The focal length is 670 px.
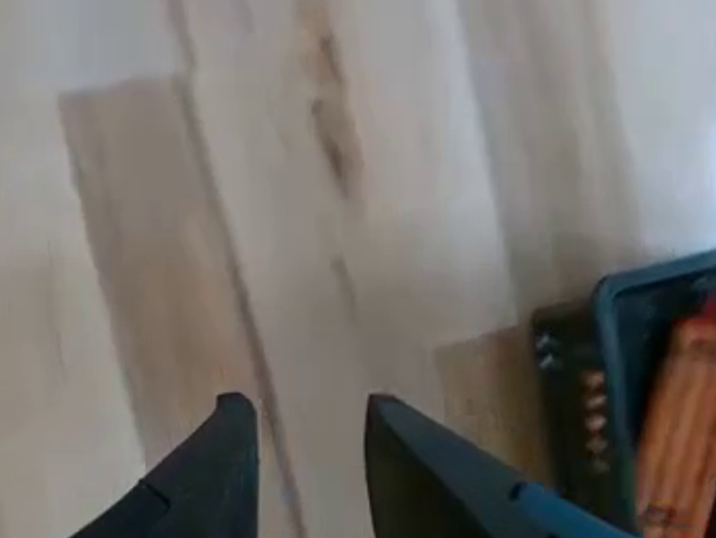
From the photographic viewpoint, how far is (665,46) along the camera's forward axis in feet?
0.859

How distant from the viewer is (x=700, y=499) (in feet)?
0.820

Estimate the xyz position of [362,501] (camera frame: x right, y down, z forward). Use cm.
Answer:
(0.1, 7.6, 21.9)

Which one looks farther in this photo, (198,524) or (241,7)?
(241,7)

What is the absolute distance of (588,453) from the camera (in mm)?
213

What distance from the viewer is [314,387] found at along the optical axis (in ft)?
0.703

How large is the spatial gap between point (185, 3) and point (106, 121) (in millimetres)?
44

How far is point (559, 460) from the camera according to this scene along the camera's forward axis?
0.769 feet

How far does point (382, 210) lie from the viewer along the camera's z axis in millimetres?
223

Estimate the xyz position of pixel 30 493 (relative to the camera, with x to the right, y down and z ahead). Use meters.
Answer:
(-0.097, 0.066, 0.183)

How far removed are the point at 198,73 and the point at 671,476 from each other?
209 millimetres

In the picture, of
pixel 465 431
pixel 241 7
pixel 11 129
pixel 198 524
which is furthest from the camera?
pixel 465 431

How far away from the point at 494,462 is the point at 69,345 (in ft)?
0.483

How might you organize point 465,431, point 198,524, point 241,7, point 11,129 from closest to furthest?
point 198,524
point 11,129
point 241,7
point 465,431

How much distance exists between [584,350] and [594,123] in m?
0.089

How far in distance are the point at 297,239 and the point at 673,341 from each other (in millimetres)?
139

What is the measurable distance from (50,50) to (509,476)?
177mm

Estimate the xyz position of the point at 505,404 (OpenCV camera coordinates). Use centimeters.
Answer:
(4.9, 4.7, 23.8)

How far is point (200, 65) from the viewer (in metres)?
0.204

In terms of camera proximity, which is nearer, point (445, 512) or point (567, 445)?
point (445, 512)

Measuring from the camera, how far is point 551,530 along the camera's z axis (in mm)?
65

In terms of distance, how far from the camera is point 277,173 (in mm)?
211

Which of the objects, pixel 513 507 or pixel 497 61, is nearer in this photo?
pixel 513 507
